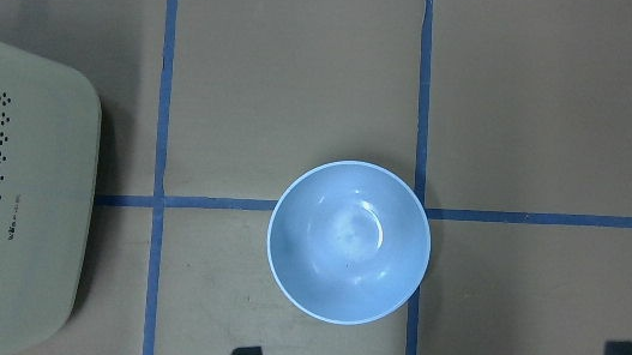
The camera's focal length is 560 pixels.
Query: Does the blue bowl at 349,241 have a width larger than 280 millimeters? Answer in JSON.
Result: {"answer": false}
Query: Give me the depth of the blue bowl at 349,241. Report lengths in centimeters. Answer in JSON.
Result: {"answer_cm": 50.5}
